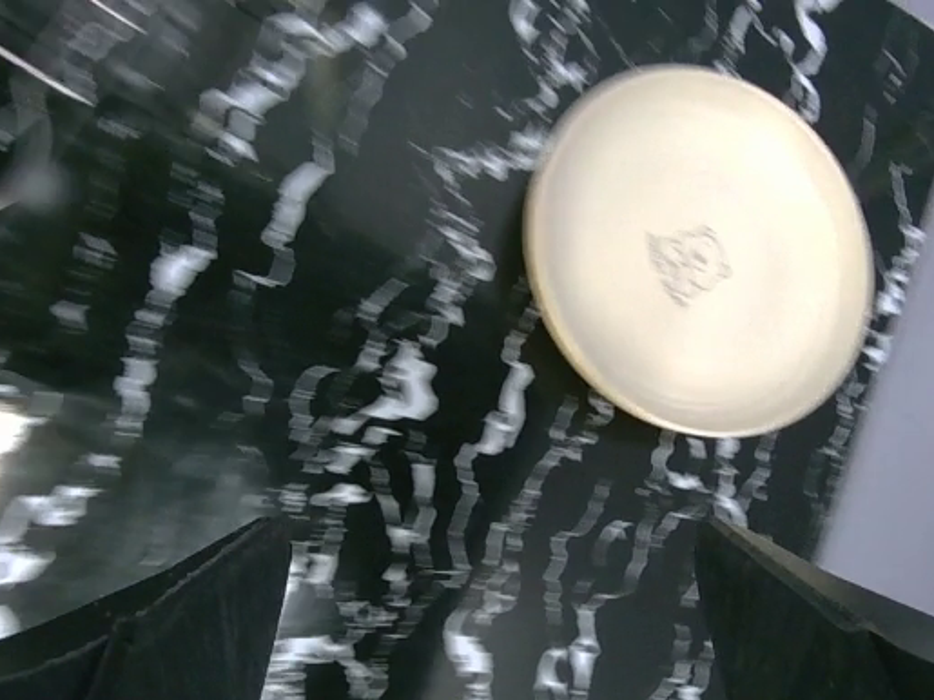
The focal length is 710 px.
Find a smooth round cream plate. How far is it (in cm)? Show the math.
Pixel: (697, 249)
Edges: (698, 68), (698, 434)
Span in pixels = 434 − 68 = 366 px
True span ≈ 20.1 cm
Distance from the camera = focal length × true span ÷ span in pixels = 710 × 20.1 ÷ 366 = 39.0 cm
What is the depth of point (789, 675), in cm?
10.1
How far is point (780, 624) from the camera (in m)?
0.104
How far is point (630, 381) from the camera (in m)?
0.367
